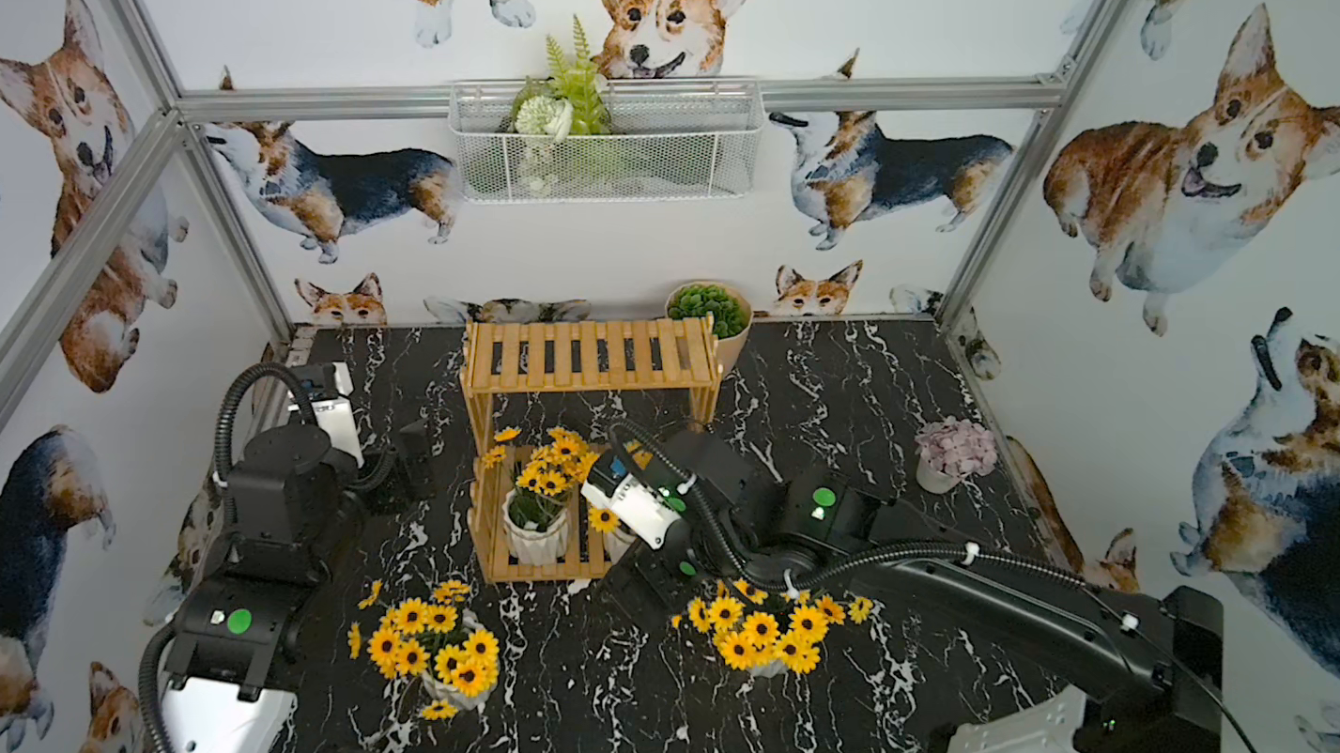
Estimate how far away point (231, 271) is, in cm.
111.9
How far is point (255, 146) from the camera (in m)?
1.001
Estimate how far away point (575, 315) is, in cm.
126.9
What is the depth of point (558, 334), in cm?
84.4
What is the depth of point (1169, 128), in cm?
81.4
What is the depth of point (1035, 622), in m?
0.440
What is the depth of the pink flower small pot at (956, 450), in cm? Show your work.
True span ≈ 9.8 cm
Endpoints: (956, 415), (956, 485)
Span in pixels = 485 − 415 = 70 px
Focal length ≈ 700 px
Depth = focal length × true span ÷ span in pixels = 700 × 9.8 ÷ 70 = 98.0 cm
